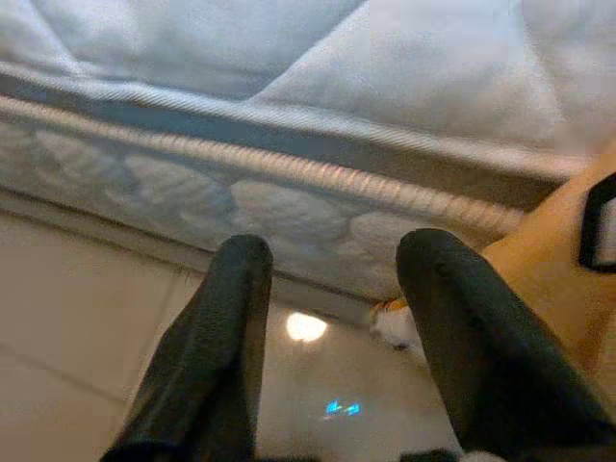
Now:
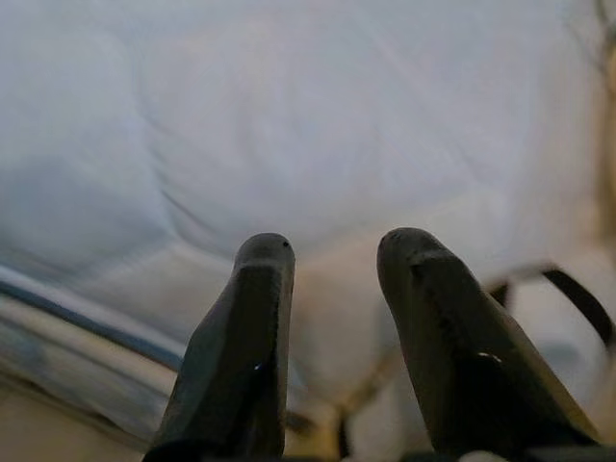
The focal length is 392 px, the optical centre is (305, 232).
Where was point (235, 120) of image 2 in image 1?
out of view
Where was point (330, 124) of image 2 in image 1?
out of view
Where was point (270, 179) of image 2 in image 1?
out of view
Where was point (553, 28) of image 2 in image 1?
out of view
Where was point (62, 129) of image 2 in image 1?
out of view
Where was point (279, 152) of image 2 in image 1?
out of view
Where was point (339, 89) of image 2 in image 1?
out of view
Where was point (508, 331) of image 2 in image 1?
on the gripper
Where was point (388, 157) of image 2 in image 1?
out of view
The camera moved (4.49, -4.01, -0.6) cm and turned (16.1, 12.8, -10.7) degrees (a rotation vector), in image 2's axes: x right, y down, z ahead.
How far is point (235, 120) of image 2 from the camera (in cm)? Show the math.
Same point in image 1: out of view, so can't triangulate
Estimated depth ≈ 14.7 cm
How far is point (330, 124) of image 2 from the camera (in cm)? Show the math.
Same point in image 1: out of view, so can't triangulate
Estimated depth ≈ 14.7 cm
